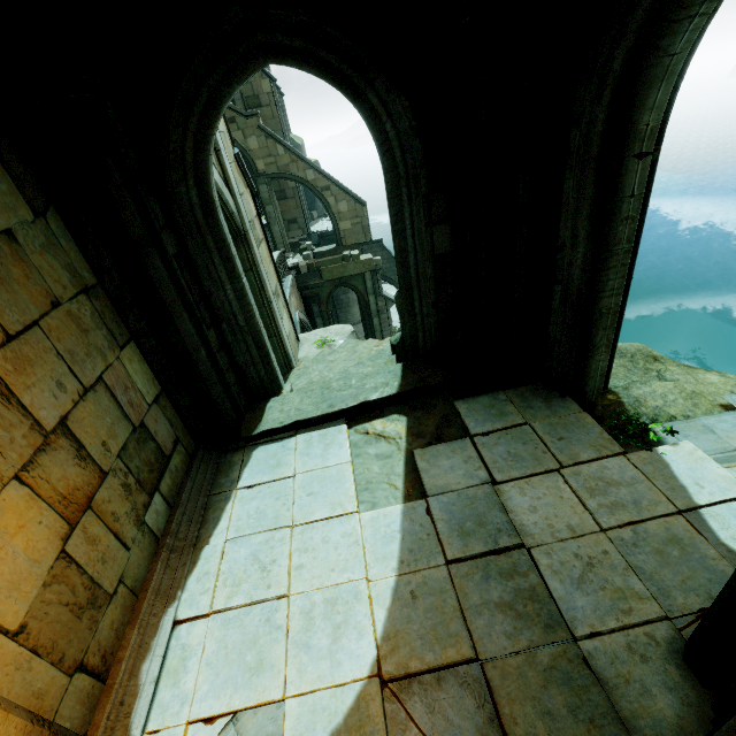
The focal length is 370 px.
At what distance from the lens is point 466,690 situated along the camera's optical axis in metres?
2.85

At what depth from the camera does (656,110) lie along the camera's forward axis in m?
3.36

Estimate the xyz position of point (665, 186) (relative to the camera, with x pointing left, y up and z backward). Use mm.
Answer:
(-64070, 39037, -79312)

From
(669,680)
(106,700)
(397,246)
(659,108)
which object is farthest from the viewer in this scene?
(397,246)

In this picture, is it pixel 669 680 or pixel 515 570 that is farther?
pixel 515 570

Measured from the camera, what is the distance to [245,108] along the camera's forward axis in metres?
23.0

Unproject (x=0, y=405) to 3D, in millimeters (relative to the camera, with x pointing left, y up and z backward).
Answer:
(2715, -276, -2719)

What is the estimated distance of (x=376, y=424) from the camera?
5.62m

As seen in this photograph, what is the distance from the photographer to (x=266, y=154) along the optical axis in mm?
20859

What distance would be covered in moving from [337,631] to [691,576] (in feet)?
10.3

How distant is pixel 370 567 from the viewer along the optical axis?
3746 millimetres

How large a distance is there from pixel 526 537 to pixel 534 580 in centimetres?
42

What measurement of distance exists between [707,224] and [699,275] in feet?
58.1

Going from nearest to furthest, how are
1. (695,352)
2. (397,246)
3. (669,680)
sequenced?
(669,680) < (397,246) < (695,352)

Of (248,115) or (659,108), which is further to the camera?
(248,115)

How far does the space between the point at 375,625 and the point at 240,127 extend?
23.8 m

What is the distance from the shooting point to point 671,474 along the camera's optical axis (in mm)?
4023

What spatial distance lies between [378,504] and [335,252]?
2189 centimetres

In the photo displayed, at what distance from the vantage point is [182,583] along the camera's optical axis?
3910 millimetres

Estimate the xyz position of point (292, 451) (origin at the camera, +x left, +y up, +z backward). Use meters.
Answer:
(1.10, -1.22, -5.39)

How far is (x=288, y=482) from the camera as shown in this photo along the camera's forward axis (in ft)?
16.2

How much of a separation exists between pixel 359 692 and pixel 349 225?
23.6 meters

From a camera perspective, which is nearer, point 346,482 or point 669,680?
point 669,680
